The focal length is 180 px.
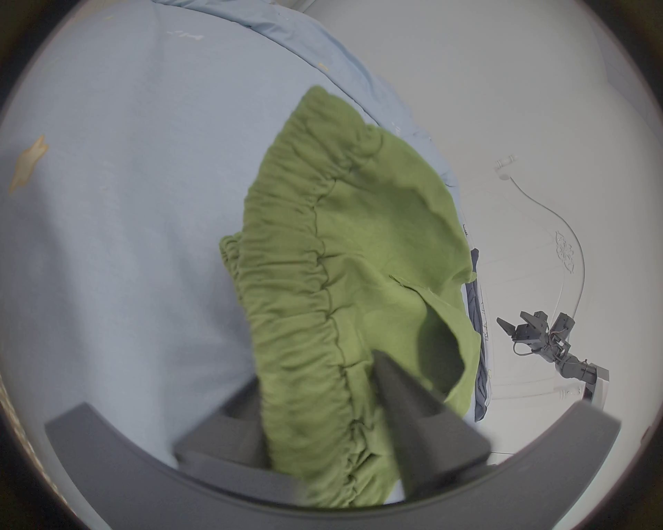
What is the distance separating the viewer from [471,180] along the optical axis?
3.260ft

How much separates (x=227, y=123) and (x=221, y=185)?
5.8cm

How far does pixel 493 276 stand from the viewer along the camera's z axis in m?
0.78

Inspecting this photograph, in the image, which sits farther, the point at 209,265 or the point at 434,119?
the point at 434,119

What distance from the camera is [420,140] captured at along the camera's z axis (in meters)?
0.46

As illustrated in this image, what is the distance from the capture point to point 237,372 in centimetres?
6.7

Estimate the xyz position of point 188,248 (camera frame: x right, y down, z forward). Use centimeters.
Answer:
(-6.4, -0.7, 6.7)

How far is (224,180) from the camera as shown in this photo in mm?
86

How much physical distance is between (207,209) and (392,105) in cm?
55.3

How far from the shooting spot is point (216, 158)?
8.4cm

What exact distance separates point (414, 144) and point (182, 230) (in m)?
0.60

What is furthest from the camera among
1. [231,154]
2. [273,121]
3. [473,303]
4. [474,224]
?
[474,224]

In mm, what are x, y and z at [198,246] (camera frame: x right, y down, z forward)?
(-61, -9, 70)

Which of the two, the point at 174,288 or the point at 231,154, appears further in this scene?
the point at 231,154

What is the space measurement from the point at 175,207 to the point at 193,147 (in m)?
0.04

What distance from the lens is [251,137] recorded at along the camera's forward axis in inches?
4.13

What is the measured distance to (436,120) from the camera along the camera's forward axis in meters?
1.07

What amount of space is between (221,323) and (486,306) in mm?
1152

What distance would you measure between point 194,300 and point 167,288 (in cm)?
1.3

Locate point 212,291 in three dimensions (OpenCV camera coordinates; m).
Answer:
(-0.053, 0.012, 0.070)

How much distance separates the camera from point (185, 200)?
0.07 m

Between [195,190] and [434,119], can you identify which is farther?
[434,119]

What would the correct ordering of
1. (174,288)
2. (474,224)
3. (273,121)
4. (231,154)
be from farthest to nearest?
(474,224)
(273,121)
(231,154)
(174,288)
